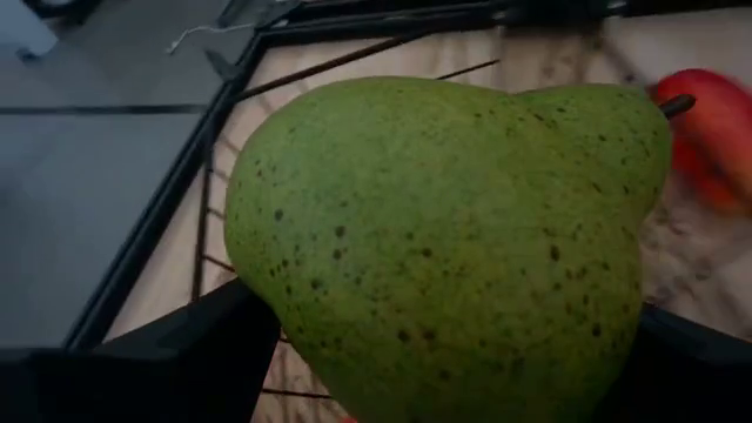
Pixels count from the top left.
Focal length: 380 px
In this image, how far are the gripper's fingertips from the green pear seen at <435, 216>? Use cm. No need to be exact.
5 centimetres.
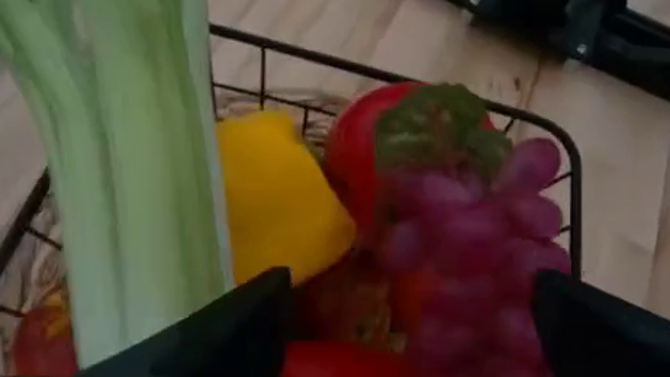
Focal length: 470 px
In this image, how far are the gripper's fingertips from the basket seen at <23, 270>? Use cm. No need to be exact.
27 centimetres.
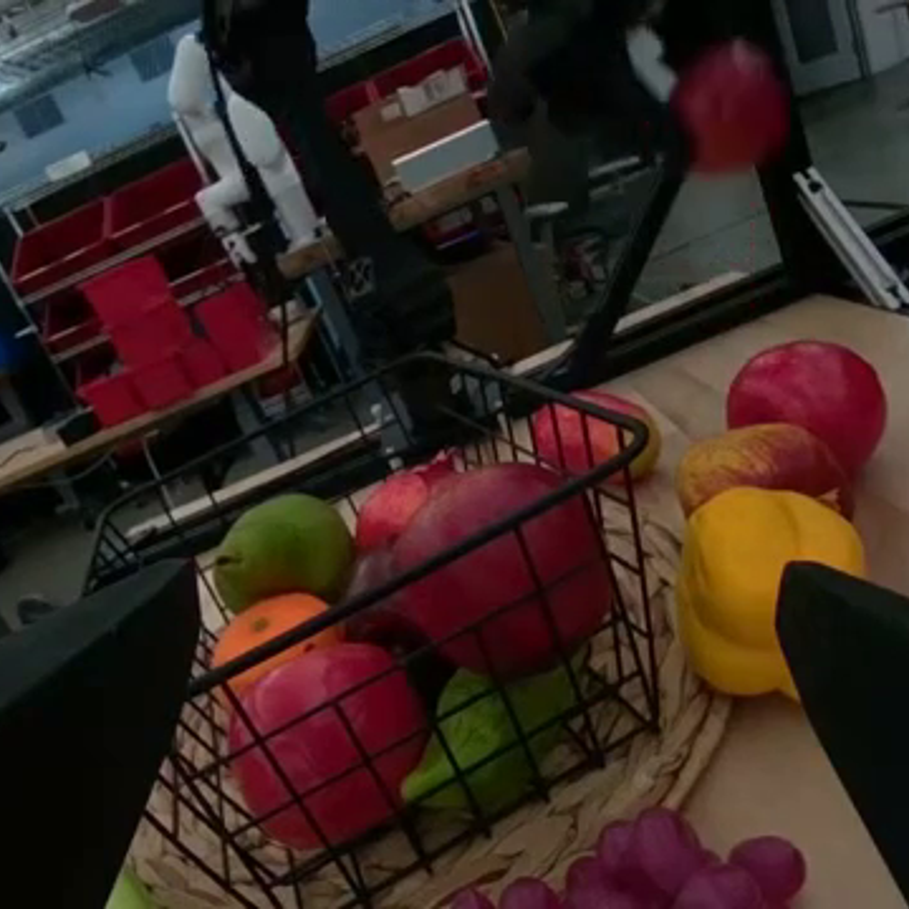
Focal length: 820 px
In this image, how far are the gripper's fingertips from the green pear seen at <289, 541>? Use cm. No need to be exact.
35 centimetres.
